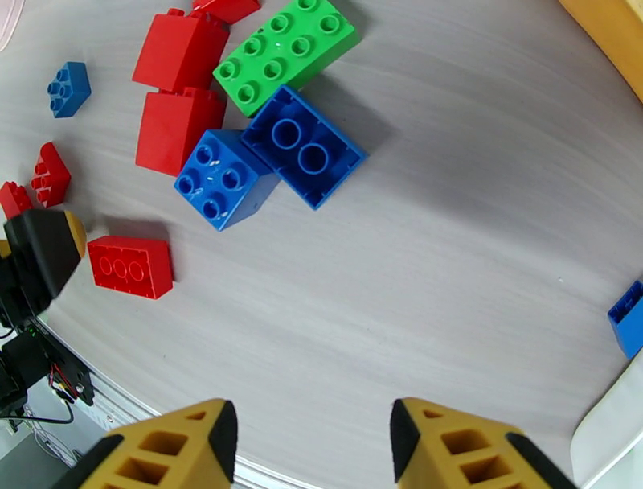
Q: The surface at (x=300, y=98) is it farther from camera than the surface at (x=149, y=307)? Return a boolean.
A: False
Q: The surface at (x=472, y=154) is it farther from camera than the surface at (x=473, y=371)? Return a boolean.
A: False
Q: The surface at (x=80, y=371) is it farther from camera than the surface at (x=540, y=227)? Return a boolean.
A: True
Q: What depth does the camera see the surface at (x=398, y=104) at?
A: 14.2 cm.
Q: The surface at (x=149, y=307) is how far from the surface at (x=540, y=227)?
A: 24.9 cm.
Q: What's the distance between the surface at (x=473, y=371) and the surface at (x=472, y=154)?
A: 12.0 cm.
